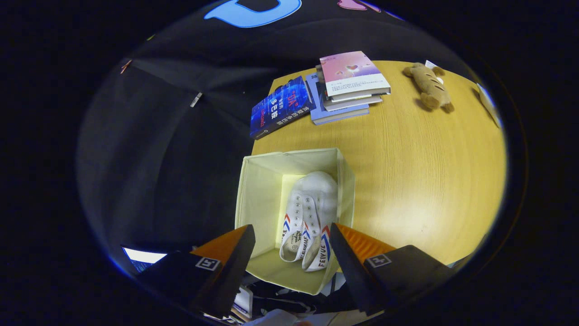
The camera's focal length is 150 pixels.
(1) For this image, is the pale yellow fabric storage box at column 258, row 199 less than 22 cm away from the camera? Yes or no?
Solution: no
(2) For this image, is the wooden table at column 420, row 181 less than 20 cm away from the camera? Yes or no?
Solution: no
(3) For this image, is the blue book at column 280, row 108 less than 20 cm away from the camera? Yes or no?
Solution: no
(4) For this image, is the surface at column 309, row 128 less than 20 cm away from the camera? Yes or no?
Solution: no
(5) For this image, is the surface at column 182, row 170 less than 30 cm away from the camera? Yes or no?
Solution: no
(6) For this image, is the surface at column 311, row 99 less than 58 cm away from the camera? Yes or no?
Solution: yes
